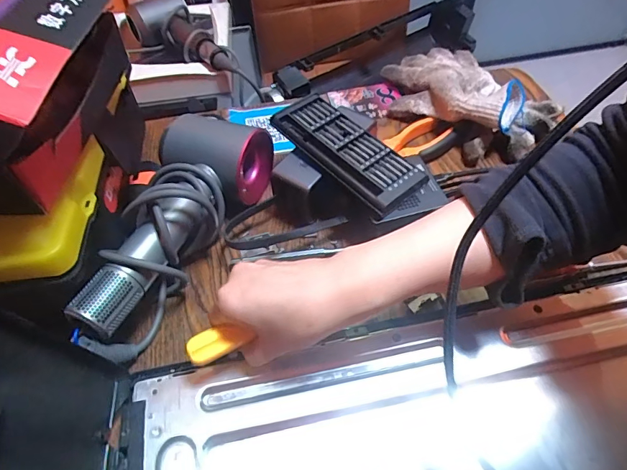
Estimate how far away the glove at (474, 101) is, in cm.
50.2
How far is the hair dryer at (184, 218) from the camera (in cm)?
37.7
